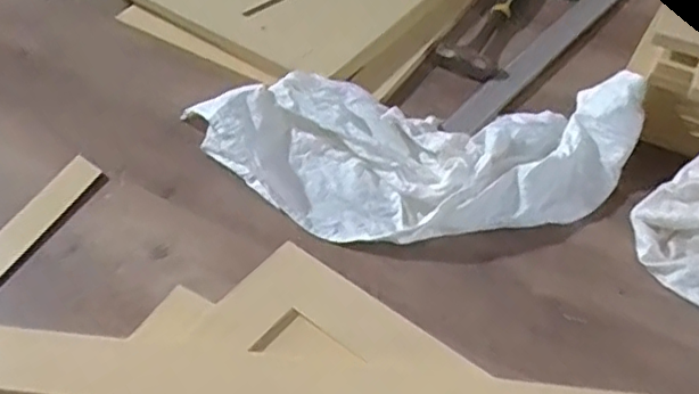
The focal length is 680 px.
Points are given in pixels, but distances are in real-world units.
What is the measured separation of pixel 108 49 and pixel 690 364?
2.437ft

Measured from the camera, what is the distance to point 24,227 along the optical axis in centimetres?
67.5

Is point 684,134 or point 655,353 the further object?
point 684,134

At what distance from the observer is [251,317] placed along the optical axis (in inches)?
21.54

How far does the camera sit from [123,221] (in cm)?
68.8

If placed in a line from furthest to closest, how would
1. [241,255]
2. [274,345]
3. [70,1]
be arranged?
[70,1]
[241,255]
[274,345]

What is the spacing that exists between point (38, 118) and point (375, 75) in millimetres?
404

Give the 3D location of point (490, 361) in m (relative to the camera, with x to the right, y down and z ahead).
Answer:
(0.127, 0.148, 0.610)

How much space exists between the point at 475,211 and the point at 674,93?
268 mm

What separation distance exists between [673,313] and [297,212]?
377mm

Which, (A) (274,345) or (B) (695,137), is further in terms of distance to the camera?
(B) (695,137)

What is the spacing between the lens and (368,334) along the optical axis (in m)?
0.537

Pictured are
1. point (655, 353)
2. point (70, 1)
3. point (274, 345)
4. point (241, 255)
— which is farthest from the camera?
point (70, 1)

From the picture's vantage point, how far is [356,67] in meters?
0.846

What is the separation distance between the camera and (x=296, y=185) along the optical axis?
0.715m

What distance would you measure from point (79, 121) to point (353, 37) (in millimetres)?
383

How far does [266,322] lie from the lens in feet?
1.791

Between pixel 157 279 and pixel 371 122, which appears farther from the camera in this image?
pixel 371 122

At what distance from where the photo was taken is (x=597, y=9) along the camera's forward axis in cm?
94.4

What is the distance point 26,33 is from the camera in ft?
2.753

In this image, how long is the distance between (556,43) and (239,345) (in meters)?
0.611

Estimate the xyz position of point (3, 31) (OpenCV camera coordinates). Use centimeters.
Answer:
(-43.0, -20.6, 84.3)

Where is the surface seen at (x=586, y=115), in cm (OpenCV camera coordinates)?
(26.3, -9.0, 75.0)
